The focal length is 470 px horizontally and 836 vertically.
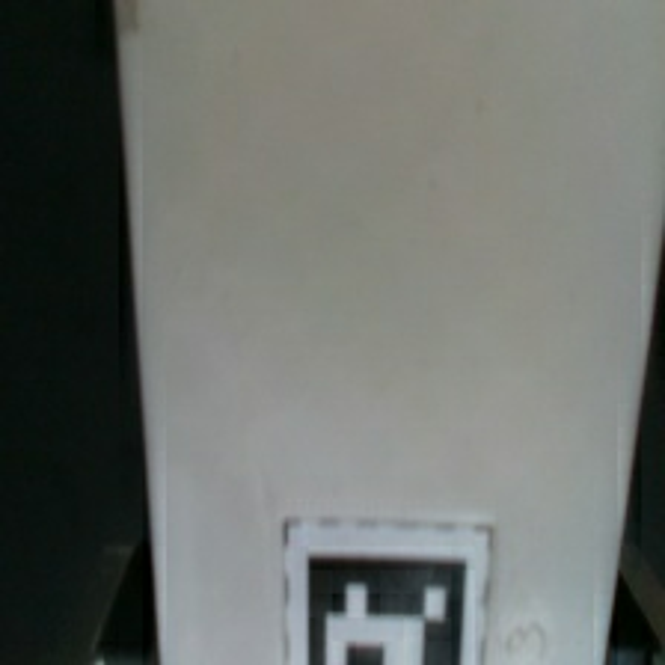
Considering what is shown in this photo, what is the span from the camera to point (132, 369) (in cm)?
22.5

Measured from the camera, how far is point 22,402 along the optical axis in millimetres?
221

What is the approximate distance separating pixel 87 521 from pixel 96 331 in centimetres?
5.4

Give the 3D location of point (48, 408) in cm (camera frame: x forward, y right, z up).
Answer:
(22.2, -13.6, -2.2)

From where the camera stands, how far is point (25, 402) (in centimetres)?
22.1

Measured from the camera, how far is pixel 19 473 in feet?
0.735

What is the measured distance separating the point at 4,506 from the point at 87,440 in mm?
44

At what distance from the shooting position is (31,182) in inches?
8.30

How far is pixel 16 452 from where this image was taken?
22.3cm

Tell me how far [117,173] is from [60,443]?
7.8 centimetres

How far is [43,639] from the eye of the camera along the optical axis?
23.4 cm

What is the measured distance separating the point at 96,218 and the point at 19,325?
0.150 feet

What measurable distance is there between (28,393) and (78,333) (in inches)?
1.12

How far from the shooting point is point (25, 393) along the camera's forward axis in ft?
0.723

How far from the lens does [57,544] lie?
230 mm

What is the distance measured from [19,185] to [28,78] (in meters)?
0.027

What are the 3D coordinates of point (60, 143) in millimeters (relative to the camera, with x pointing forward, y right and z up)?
(211, -124, 46)

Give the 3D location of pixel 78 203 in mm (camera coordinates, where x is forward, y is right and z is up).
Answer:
(214, -118, 32)
